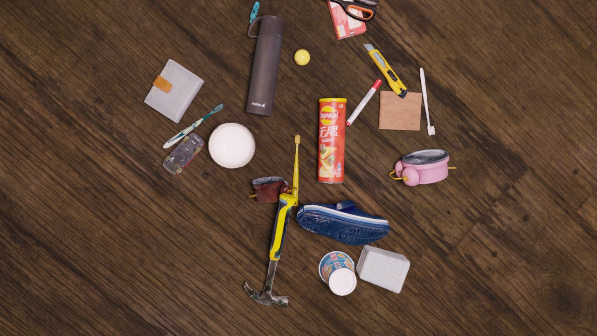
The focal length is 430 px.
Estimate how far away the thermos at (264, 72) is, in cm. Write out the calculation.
Edge pixels: (266, 15), (257, 114)
True span parallel to the image plane ≈ 25.2 cm
Span in the image = √((266 - 257)² + (114 - 15)²) = 99 px
Depth = focal length · true span / span in the image = 430 · 25.2 / 99 = 109.5 cm
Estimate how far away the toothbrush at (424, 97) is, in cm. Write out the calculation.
Edge pixels: (422, 67), (431, 135)
True span parallel to the image plane ≈ 18.1 cm
Span in the image = √((431 - 422)² + (135 - 67)²) = 69 px
Depth = focal length · true span / span in the image = 430 · 18.1 / 69 = 112.8 cm
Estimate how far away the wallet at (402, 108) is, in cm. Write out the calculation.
Edge pixels: (379, 110), (421, 110)
True span parallel to the image plane ≈ 11.1 cm
Span in the image = 421 - 379 = 42 px
Depth = focal length · true span / span in the image = 430 · 11.1 / 42 = 113.6 cm
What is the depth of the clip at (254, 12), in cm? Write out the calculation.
Edge pixels: (257, 1), (251, 23)
True span parallel to the image plane ≈ 5.8 cm
Span in the image = √((257 - 251)² + (23 - 1)²) = 23 px
Depth = focal length · true span / span in the image = 430 · 5.8 / 23 = 108.4 cm
